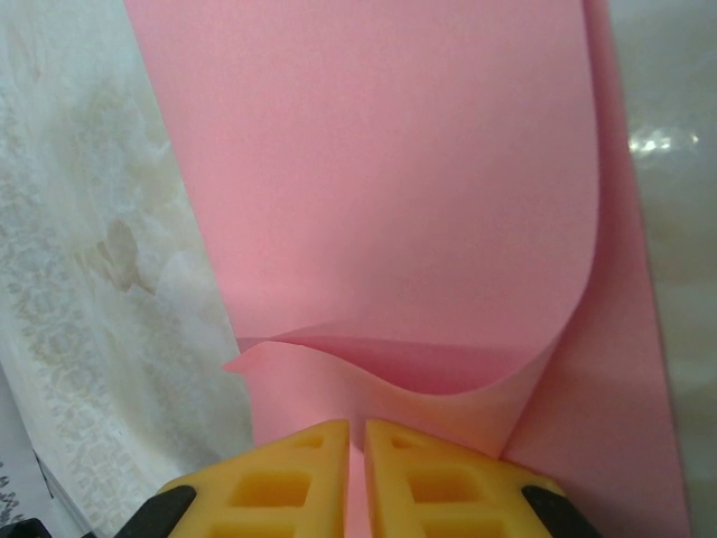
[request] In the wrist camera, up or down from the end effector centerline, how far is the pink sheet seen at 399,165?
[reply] Move 58 millimetres up.
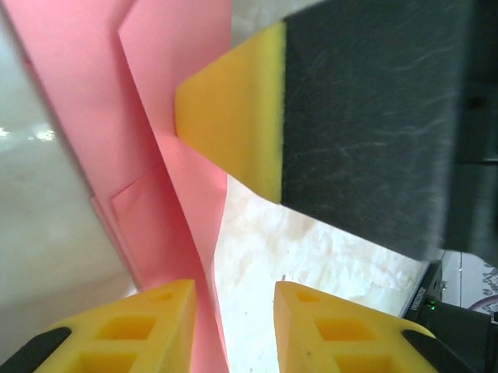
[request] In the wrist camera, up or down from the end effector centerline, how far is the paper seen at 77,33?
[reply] Move 69 millimetres up.
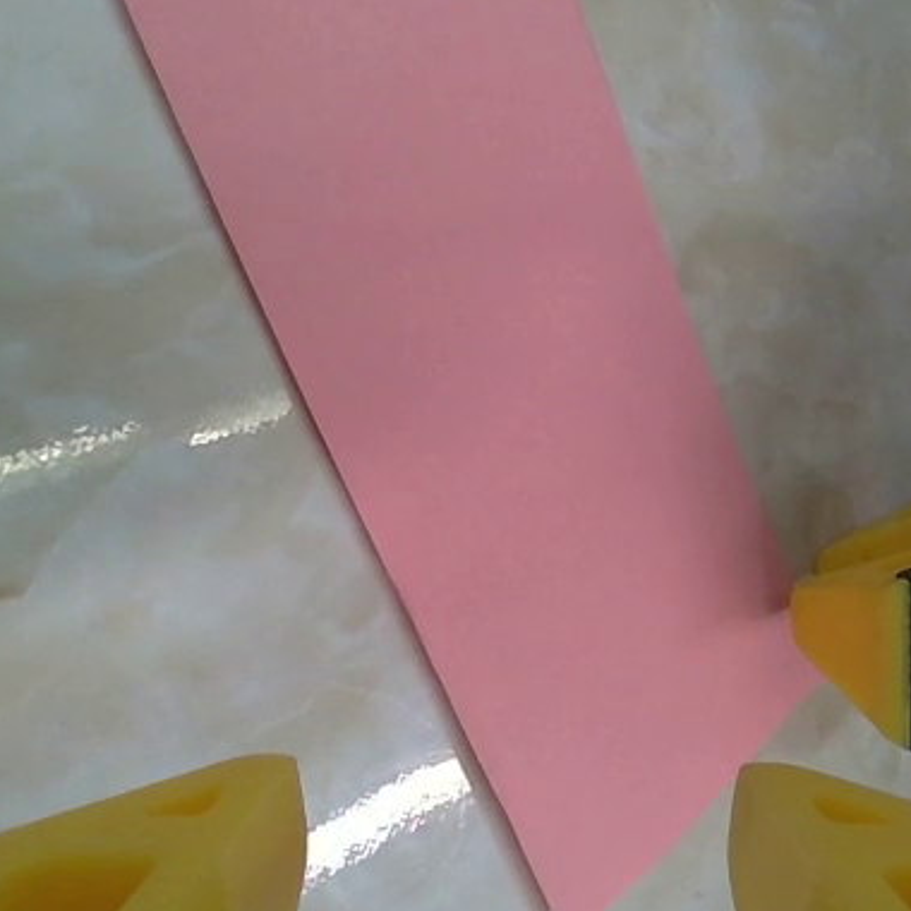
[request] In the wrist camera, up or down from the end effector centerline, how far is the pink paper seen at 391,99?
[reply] Move 56 millimetres up.
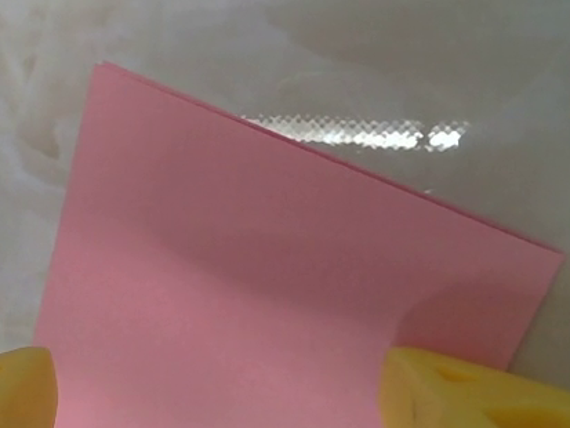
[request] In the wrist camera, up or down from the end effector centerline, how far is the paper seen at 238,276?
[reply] Move 4 millimetres up.
